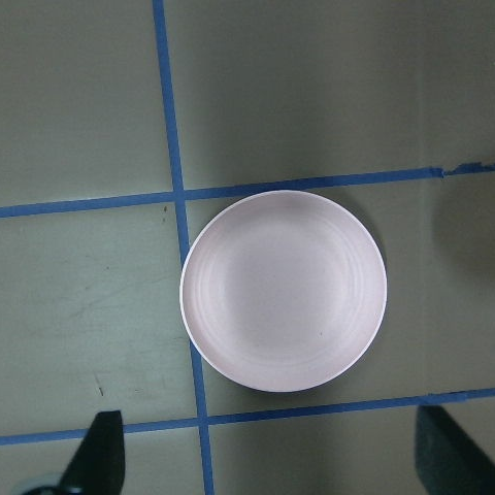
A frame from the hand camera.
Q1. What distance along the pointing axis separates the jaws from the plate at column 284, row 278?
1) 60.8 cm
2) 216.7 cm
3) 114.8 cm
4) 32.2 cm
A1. 4

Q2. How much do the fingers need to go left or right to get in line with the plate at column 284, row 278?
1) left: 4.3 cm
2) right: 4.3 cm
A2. 2

